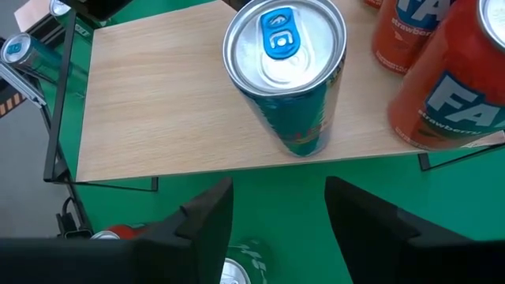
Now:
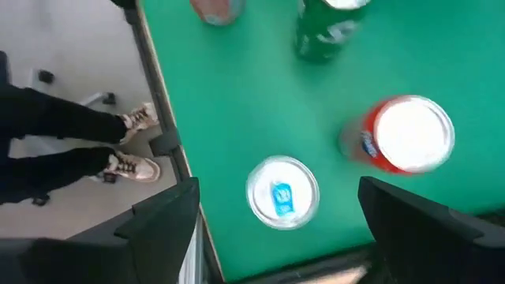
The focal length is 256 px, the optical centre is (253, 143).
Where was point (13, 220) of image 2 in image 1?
out of view
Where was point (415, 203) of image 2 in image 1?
on the gripper
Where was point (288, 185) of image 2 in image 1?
out of view
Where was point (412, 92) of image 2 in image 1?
out of view
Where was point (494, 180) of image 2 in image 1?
out of view
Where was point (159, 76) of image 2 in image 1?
out of view
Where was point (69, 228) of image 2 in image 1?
out of view
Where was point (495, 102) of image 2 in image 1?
out of view
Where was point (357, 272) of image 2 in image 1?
out of view
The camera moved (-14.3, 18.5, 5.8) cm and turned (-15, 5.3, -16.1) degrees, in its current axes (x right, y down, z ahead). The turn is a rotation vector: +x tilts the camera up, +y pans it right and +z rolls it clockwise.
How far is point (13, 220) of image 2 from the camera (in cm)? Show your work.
In image 1: out of view, so can't triangulate
Estimated depth ≈ 117.0 cm
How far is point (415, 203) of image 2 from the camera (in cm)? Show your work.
In image 1: it moves with the camera, so can't triangulate
Estimated depth ≈ 7.6 cm
